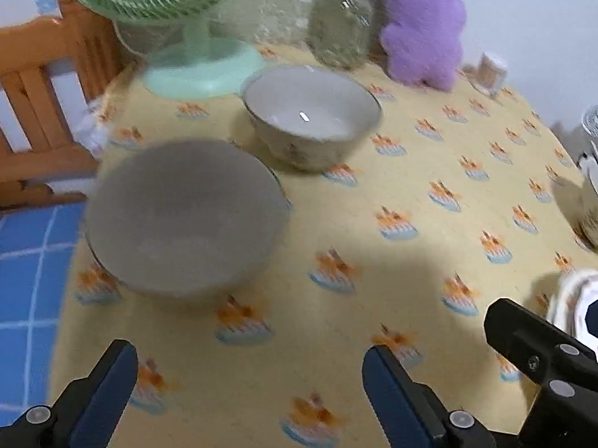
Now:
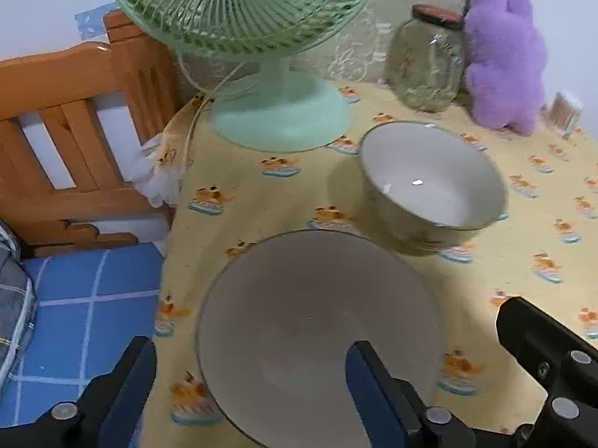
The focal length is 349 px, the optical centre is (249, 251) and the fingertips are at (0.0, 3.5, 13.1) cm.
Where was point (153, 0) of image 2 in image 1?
out of view
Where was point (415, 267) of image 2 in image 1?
[296, 184]
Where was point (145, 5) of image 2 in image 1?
out of view
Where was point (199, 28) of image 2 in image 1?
[123, 0]
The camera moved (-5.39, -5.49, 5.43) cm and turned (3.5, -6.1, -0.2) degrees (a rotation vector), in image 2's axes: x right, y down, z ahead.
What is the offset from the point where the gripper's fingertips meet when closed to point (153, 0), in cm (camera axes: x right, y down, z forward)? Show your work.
In image 1: out of view, so can't triangulate
Estimated depth ≈ 21.0 cm
Right of the camera ≈ -7.3 cm
Down from the camera ≈ -19.3 cm
Offset = (right, down, depth) - fingertips = (-7.3, -19.3, 21.0) - (0.0, 3.5, 13.1) = (-7.3, -22.8, 7.9) cm
Between the fingers? no
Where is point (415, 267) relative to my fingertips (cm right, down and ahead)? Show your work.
In image 1: (296, 184)
Lens distortion: too large to triangulate
Estimated depth ≈ 26.3 cm
Right of the camera ≈ 13.6 cm
Down from the camera ≈ 1.3 cm
Offset = (right, down, depth) - fingertips = (13.6, 1.3, 26.3) - (0.0, 3.5, 13.1) = (13.6, -2.2, 13.2) cm
Between the fingers? no
